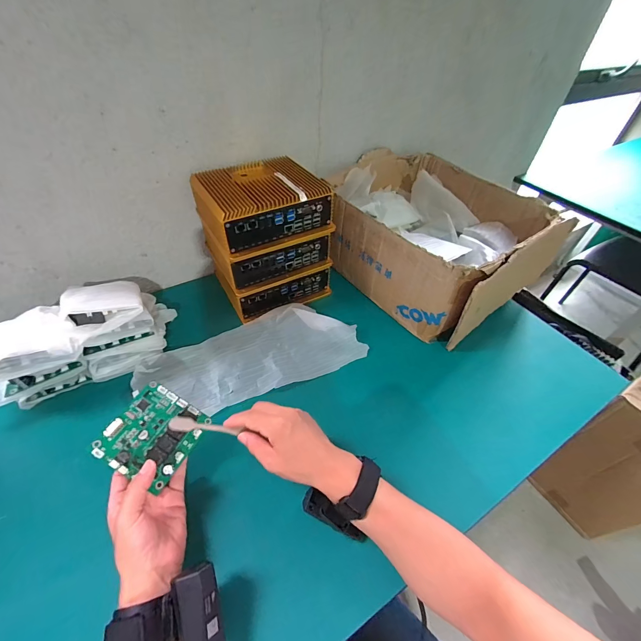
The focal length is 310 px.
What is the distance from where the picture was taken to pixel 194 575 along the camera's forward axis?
27.3cm

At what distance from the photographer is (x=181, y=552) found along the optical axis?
1.022 feet

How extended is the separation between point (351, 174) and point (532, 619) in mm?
646

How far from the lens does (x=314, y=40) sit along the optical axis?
49.9cm

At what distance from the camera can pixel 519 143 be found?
92.6 cm

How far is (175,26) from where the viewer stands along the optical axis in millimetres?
410

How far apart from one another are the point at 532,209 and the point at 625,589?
1124 mm

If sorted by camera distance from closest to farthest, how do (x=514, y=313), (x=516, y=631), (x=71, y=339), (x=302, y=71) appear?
(x=516, y=631), (x=71, y=339), (x=302, y=71), (x=514, y=313)

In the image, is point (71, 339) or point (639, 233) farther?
point (639, 233)

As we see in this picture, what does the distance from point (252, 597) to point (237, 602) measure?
0.57 inches

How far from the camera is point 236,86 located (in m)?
0.486

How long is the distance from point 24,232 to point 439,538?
67.4cm

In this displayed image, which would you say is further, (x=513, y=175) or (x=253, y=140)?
(x=513, y=175)

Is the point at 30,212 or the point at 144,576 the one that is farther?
the point at 30,212

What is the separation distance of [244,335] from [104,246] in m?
0.279

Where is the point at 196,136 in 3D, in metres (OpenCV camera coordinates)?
(-0.197, -0.292, 0.498)

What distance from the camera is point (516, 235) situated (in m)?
0.644

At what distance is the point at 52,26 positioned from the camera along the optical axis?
0.355 meters

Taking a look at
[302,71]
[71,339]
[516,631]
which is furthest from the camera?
[302,71]

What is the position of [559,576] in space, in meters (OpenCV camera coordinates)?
(0.691, 0.740, 0.907)

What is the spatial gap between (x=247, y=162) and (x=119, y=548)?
0.557m

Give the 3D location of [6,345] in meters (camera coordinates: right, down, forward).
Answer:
(-0.399, 0.032, 0.399)

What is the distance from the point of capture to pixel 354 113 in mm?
623
